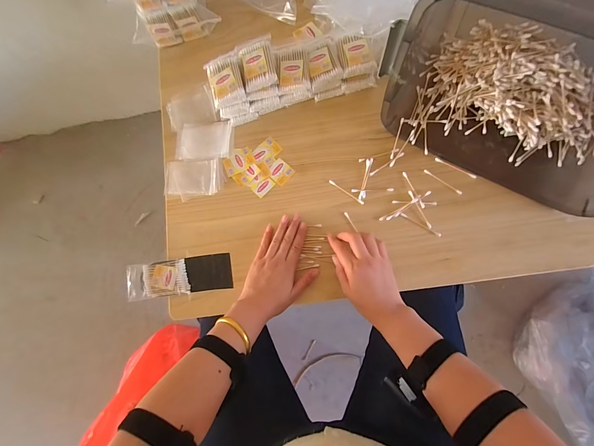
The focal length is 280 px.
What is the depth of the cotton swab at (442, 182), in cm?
49.0
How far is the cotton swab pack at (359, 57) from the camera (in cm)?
48.9
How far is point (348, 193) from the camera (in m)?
0.498
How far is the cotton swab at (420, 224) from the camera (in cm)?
48.5
